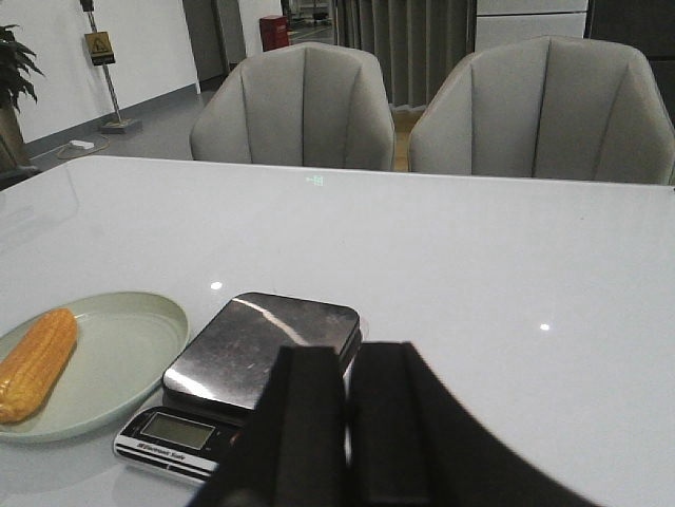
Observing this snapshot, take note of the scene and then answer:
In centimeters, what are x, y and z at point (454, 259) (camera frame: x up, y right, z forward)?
(-2.2, 14.6, 63.6)

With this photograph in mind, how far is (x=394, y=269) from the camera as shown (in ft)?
2.054

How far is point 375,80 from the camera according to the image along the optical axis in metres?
1.168

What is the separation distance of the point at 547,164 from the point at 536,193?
0.357 meters

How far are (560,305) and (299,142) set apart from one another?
886mm

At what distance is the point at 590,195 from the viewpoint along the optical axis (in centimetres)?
77.0

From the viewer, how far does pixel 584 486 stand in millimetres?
357

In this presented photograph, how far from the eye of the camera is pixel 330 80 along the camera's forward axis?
122.3 centimetres

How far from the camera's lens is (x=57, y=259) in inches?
28.27

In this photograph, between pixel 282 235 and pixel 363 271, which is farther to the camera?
pixel 282 235

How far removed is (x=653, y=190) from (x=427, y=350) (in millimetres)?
501

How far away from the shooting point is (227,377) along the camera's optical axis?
425 mm

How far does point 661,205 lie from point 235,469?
31.76 inches

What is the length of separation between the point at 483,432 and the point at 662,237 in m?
0.688

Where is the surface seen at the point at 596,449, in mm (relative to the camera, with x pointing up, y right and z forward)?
(-152, 191, 382)

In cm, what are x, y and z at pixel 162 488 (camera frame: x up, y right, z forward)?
(-17.9, -12.4, 38.0)

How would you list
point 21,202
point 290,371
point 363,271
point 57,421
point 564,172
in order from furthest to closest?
point 564,172
point 21,202
point 363,271
point 57,421
point 290,371

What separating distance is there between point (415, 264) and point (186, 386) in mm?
317

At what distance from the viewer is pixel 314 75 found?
4.098ft

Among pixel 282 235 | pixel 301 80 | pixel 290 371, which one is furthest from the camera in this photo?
pixel 301 80

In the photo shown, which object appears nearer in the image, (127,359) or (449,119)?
(127,359)

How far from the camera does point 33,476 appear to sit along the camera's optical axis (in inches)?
15.66

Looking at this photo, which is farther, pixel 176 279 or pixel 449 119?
pixel 449 119
